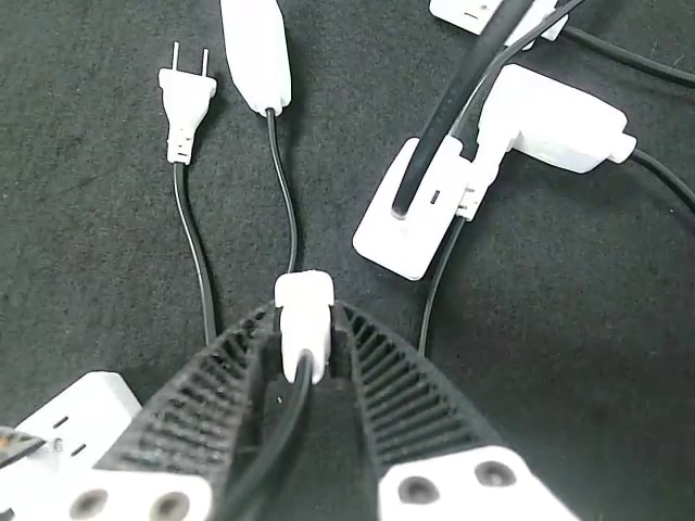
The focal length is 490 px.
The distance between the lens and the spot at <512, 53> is 0.201 metres.
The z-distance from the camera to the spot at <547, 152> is 0.193 metres.
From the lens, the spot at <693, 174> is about 0.197 metres away.
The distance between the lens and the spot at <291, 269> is 0.198 metres.
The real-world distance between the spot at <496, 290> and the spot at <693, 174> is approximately 0.092 metres.
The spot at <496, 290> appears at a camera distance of 0.192 metres.
